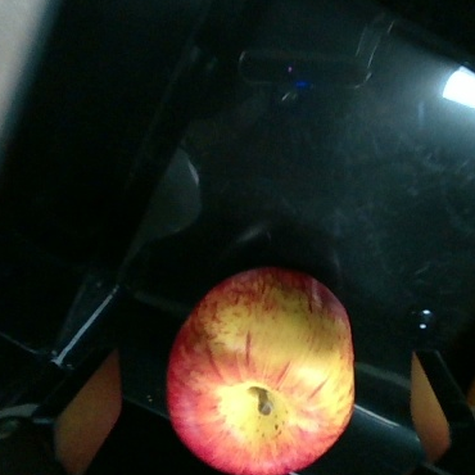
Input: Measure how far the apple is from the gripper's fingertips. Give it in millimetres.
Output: approximately 4 mm
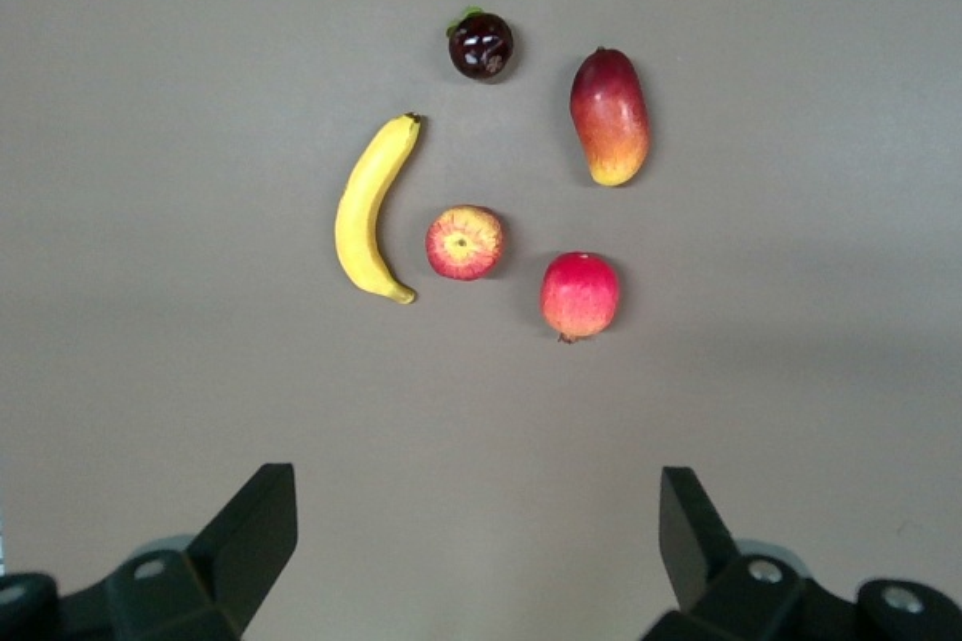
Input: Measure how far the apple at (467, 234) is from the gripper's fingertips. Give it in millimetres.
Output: approximately 420 mm
